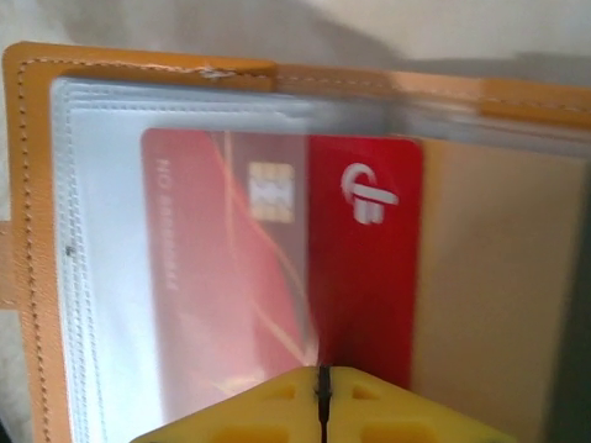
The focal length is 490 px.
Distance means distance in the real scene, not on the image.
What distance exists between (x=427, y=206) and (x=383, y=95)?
22 millimetres

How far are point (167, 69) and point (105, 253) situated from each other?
41 millimetres

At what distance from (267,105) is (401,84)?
0.024 meters

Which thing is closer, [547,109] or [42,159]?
[547,109]

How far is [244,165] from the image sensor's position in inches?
3.48

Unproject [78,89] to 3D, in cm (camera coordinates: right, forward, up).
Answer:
(-4.3, 9.7, 2.6)

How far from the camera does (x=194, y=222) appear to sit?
95 millimetres

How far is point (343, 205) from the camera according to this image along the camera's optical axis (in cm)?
8.3

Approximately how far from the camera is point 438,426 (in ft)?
0.221

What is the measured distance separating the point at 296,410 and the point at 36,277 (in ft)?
0.228

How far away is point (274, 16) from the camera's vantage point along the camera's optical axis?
0.358 ft

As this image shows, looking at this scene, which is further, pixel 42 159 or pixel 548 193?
pixel 42 159

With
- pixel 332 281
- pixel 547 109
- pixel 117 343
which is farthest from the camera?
pixel 117 343

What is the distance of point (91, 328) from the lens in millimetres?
111

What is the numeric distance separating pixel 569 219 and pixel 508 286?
14 mm

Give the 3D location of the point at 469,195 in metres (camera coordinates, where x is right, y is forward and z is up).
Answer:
(0.027, 0.074, 0.004)

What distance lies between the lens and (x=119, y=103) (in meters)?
0.095

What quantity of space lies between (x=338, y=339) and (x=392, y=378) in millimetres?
12

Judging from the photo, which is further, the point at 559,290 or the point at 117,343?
the point at 117,343

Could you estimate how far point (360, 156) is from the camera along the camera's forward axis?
8.0cm

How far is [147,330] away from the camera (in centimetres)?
10.6

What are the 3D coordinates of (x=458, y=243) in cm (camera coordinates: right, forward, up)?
(2.6, 7.6, -0.4)

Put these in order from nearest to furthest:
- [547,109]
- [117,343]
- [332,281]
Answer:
[547,109] → [332,281] → [117,343]
